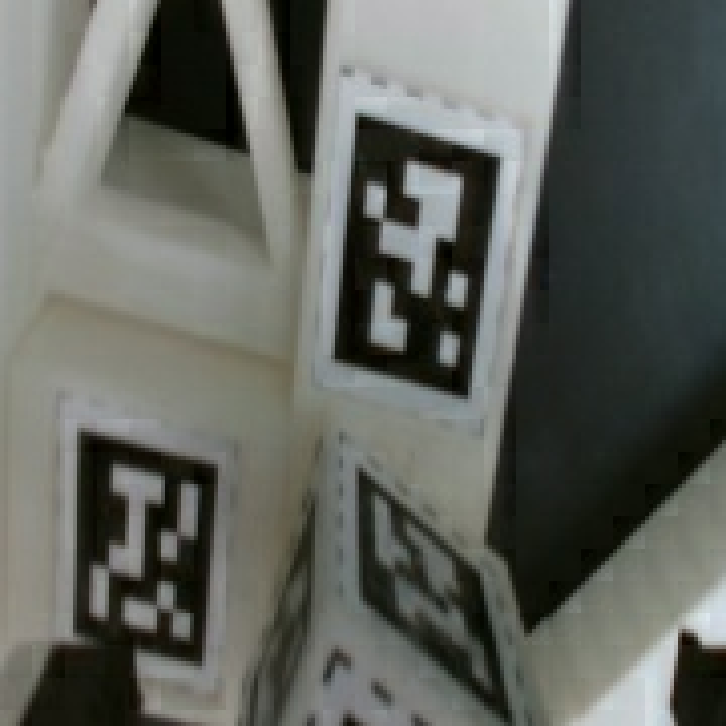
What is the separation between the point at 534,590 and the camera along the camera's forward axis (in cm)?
21.3

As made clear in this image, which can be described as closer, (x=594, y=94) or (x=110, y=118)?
(x=110, y=118)

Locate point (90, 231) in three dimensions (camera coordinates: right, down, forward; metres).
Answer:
(-0.041, -0.011, 0.095)

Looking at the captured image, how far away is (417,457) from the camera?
0.310ft

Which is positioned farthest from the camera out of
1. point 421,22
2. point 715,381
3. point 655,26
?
point 715,381

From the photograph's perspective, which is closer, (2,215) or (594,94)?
(2,215)

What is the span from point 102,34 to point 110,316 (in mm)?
23

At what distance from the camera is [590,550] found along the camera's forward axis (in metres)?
0.211

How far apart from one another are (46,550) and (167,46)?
105 millimetres

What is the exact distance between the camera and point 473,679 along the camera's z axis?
0.074m

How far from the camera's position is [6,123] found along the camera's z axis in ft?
0.279

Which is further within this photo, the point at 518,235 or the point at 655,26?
the point at 655,26

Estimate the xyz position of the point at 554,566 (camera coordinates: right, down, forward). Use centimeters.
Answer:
(6.3, 3.8, 21.2)

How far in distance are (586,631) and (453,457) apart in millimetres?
129

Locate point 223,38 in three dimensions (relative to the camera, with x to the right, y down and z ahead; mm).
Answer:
(-39, -51, 177)

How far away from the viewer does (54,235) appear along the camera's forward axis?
9.5 centimetres

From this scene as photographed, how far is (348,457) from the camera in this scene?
0.290 feet

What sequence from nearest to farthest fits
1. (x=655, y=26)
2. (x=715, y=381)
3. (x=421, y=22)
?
(x=421, y=22) < (x=655, y=26) < (x=715, y=381)

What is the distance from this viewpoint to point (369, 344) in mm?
91

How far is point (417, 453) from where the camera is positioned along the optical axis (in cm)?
9.4

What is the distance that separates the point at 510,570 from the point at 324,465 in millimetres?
140

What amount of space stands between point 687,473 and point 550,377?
50mm

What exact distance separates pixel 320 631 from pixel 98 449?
45 mm
